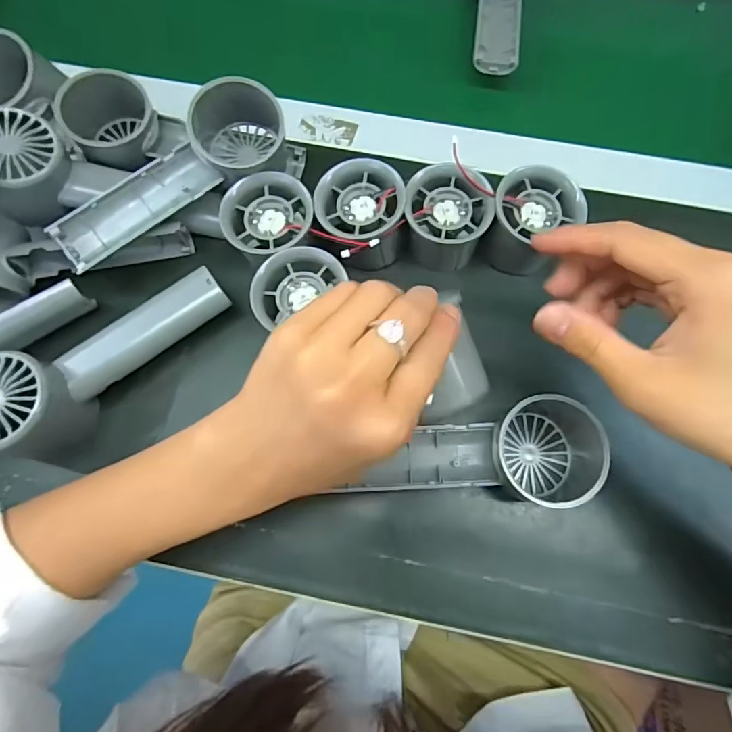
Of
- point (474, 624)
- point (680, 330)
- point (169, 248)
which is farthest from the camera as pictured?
point (169, 248)

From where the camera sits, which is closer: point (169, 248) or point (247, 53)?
point (169, 248)

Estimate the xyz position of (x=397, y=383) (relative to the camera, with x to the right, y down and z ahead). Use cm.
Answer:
(1.3, 0.6, 18.2)

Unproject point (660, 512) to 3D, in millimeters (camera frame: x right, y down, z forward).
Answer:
(189, 92, 308)

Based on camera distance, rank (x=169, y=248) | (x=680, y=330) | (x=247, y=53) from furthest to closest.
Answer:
(x=247, y=53), (x=169, y=248), (x=680, y=330)

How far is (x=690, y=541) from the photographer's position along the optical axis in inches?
11.82

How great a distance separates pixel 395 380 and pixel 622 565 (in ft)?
0.688

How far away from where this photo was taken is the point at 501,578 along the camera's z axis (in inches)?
11.42

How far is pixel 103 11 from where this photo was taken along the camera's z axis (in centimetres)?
58.5

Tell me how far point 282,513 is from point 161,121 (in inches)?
10.87

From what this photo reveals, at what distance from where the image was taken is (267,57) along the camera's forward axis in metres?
0.752

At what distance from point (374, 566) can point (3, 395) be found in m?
0.225

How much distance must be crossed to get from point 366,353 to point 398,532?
0.519 feet

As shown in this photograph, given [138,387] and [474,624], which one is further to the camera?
[138,387]

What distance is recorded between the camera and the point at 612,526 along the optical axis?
0.302 m

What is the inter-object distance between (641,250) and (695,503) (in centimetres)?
20.5

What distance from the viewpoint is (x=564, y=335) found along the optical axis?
0.198 metres

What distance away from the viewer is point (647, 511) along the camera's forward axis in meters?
0.310

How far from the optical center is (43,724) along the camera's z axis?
0.242m

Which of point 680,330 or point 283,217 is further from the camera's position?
point 283,217

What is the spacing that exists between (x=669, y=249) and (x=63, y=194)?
0.349 m

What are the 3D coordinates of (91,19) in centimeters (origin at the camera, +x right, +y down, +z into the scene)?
(-33.5, -42.8, 57.8)

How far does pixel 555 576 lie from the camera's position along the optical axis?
28.9 cm
